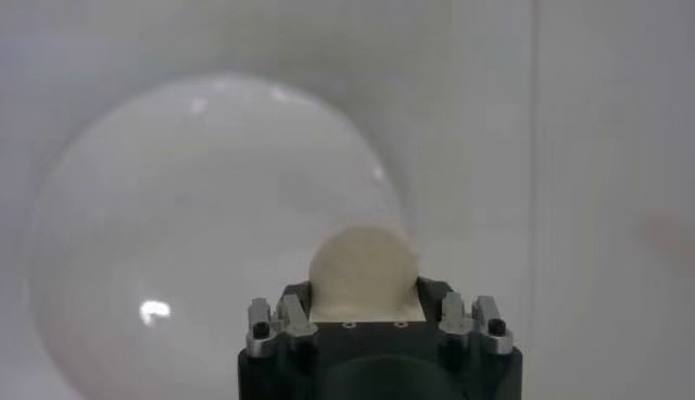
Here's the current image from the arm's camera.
Question: How far off is the plate seen at <163, 250> from whoever took this picture in centimetres?
Answer: 30.8 cm

Question: Depth to the bun seen at <363, 274>, please. Give it in centimetres.
Answer: 22.0 cm

Question: Determine whether pixel <289, 216> is positioned at a distance of less than 85 cm from the camera. Yes or no?
Answer: yes

Question: Quick one: depth of pixel <273, 32> in centimetres?
Answer: 33.0 cm

Question: What depth does the camera see pixel <466, 157> at in centimetres?
Answer: 40.3 cm

Question: Guess how far pixel <619, 126> is from the lens. Give it in centimetres.
Answer: 47.0 cm

